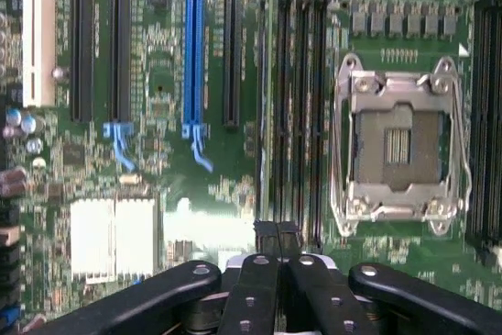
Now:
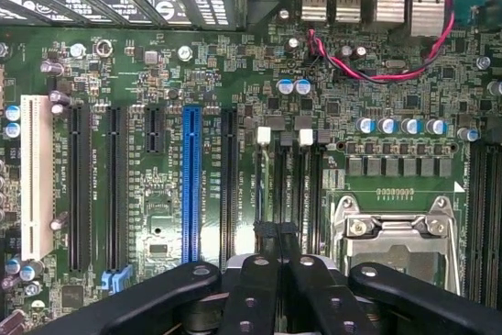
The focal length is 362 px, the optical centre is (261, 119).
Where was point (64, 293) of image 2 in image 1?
[65, 151]
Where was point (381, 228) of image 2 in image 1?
[385, 85]
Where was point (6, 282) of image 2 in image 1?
[8, 130]
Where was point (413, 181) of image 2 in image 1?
[417, 42]
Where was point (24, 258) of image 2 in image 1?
[25, 104]
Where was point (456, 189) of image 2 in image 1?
[461, 52]
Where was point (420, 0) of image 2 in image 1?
out of view
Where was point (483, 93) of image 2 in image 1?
out of view
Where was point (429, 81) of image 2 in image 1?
out of view
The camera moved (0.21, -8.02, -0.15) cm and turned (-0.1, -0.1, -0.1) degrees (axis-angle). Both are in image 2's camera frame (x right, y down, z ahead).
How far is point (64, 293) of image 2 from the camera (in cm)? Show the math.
In image 1: (65, 151)
Lens distortion: small
With the camera's turn undone = (65, 151) rotated by (0.1, 0.1, 0.1) degrees = (66, 150)
Shift in y = 150 − 293 = -143 px
Pixels from centre = 150 − 119 = 31 px
Depth = (focal length × move down − pixels from centre × move ahead) / shift = (362 × (-8.02) − 31 × (-0.15)) / (-143) = (-2903.24 − (-4.65)) / (-143) = -2898.59 / (-143) = 20.3 cm
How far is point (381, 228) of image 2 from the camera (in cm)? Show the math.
In image 1: (385, 85)
Lens distortion: small
With the camera's turn undone = (385, 85) rotated by (0.1, 0.1, 0.1) degrees = (386, 85)
Shift in y = 85 − 228 = -143 px
Pixels from centre = 85 − 119 = -34 px
Depth = (focal length × move down − pixels from centre × move ahead) / shift = (362 × (-8.02) − (-34) × (-0.15)) / (-143) = (-2903.24 − 5.1) / (-143) = -2908.34 / (-143) = 20.3 cm
